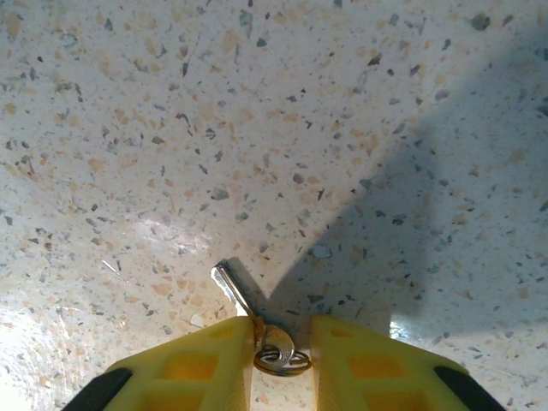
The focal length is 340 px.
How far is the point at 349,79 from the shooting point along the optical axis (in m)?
0.077

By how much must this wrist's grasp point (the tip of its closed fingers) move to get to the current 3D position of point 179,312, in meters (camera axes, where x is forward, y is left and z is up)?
(0.004, 0.029, 0.005)

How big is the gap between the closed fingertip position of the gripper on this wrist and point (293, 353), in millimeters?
7

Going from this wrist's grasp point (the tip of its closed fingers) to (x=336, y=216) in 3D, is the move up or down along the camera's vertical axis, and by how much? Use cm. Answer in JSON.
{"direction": "up", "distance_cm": 3.3}

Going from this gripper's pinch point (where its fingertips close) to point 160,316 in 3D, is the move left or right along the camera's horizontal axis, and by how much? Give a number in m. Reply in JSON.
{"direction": "left", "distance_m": 0.035}

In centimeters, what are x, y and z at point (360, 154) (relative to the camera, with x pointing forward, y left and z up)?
(8.1, -2.0, 1.3)

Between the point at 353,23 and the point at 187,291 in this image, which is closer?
the point at 353,23

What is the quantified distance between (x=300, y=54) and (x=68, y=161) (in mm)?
66

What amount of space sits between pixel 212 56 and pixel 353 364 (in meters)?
0.076

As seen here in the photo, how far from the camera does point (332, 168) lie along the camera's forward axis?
0.269ft

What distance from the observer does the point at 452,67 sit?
7.4 cm

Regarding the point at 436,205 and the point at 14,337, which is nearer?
the point at 436,205

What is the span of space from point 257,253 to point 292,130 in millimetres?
33

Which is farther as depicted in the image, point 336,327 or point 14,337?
point 14,337

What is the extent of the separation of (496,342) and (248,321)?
0.218 feet

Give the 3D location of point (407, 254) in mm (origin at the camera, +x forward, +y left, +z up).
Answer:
(85, -34, -12)

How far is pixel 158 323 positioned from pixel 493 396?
0.319ft

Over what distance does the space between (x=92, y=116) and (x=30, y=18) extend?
0.026m

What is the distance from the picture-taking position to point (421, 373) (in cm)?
6.1

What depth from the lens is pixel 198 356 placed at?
2.82 inches

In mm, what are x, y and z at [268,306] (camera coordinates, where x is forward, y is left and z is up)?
(93, 2, -27)

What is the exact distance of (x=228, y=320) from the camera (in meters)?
0.087

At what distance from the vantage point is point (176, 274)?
0.307 feet

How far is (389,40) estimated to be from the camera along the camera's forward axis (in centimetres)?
7.4

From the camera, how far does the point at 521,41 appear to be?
0.234ft
